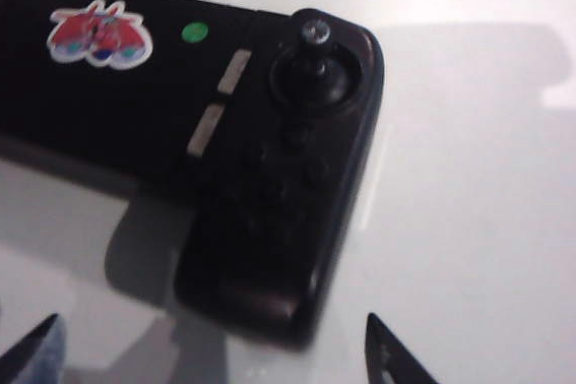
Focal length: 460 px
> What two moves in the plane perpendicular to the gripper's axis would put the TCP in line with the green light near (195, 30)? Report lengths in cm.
left: 1.7 / up: 2.5
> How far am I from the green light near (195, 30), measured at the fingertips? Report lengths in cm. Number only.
11.3
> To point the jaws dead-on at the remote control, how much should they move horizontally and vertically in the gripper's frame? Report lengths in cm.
right: 0.3 / up: 1.4
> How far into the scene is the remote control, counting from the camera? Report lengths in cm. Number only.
14.4
